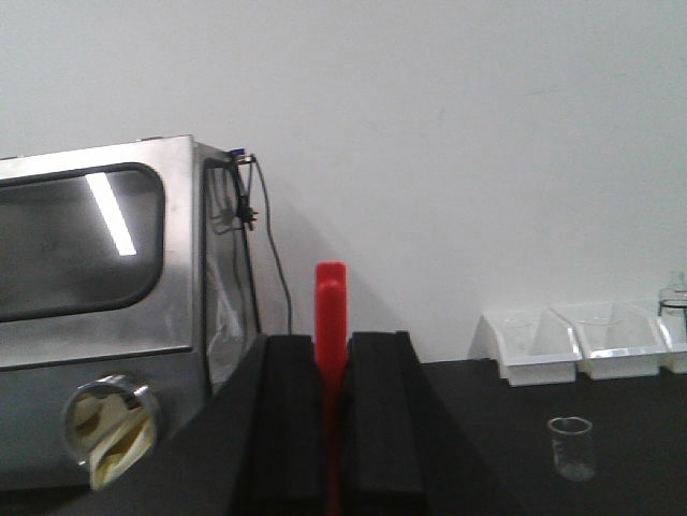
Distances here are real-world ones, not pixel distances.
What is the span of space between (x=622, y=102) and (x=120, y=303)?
1.154 metres

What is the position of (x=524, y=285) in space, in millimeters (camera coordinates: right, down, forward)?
(471, 120, 1288)

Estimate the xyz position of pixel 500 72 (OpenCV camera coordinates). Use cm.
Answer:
(40.4, -38.5, 125.8)

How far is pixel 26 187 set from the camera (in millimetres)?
940

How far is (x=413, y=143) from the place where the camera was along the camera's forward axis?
4.241ft

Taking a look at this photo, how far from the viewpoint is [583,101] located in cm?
124.2

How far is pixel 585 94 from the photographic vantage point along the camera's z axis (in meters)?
1.240

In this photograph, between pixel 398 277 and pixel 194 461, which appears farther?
pixel 398 277

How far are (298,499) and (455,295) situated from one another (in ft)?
4.195

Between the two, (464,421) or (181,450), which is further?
(464,421)

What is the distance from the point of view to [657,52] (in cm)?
121.7

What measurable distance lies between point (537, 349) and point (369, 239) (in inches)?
18.31

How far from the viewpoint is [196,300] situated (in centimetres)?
83.8

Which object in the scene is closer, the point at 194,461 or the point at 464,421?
the point at 194,461

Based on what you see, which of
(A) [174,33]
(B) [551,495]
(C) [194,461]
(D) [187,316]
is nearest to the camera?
(C) [194,461]

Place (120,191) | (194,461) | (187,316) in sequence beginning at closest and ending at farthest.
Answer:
(194,461), (187,316), (120,191)

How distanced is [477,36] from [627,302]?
28.12 inches

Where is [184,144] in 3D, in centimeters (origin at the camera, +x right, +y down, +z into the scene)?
(-25.0, -15.7, 91.4)

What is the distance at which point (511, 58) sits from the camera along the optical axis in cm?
125.3

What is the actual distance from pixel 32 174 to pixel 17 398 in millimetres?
378

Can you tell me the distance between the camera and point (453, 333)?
1315 millimetres

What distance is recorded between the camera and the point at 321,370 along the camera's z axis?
0.103m
